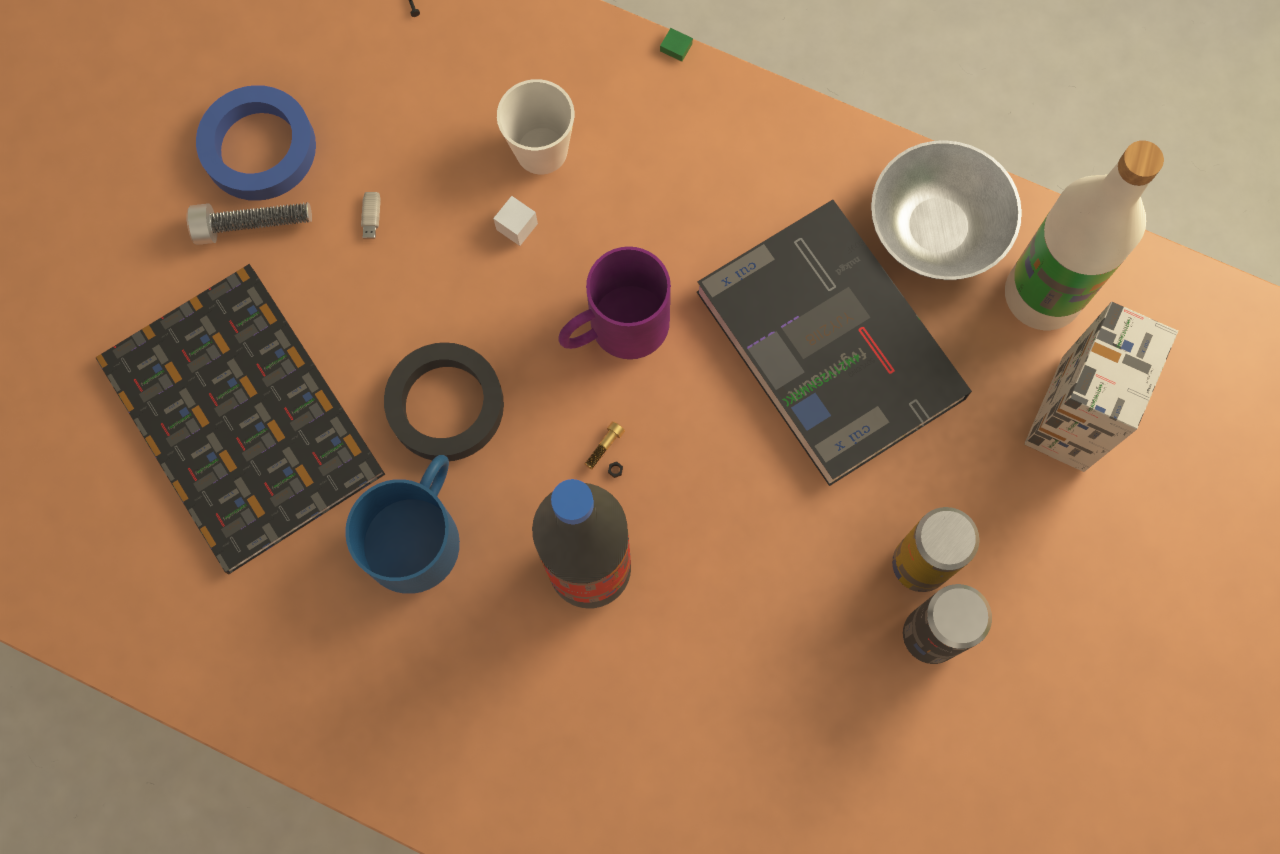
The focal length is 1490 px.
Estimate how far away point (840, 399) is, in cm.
137.3
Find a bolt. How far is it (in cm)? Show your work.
Pixel: (605, 444)
Edge pixels: (588, 467), (619, 425)
Size in pixels = sqrt((619 - 588)**2 + (467 - 425)**2) = 52 px
True size ~ 4.8 cm
Depth = focal length * true size / size in pixels = 1490 * 4.8 / 52 = 137.5 cm
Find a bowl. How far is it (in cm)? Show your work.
Pixel: (946, 210)
Edge pixels: (879, 176), (1013, 243)
Size in pixels = sqrt((1013 - 879)**2 + (243 - 176)**2) = 150 px
True size ~ 14.2 cm
Depth = focal length * true size / size in pixels = 1490 * 14.2 / 150 = 141.1 cm
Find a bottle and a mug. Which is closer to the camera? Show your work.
Bottle: pixel (583, 543), depth ~ 114.0 cm
Mug: pixel (405, 532), depth ~ 137.1 cm
Depths: 114.0 < 137.1
Closer: bottle
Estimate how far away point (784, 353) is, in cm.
138.5
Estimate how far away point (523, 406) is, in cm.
140.5
